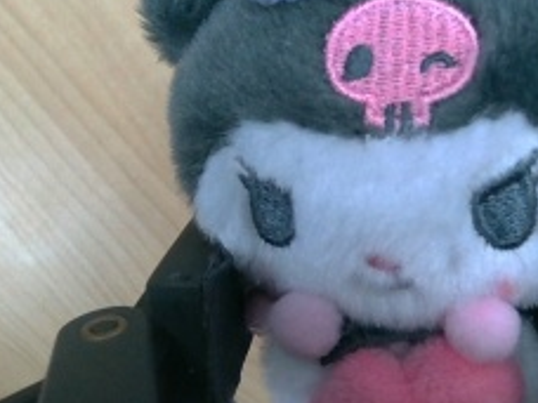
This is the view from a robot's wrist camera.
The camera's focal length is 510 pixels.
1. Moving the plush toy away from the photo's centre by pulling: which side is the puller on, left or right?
right
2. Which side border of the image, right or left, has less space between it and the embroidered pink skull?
right
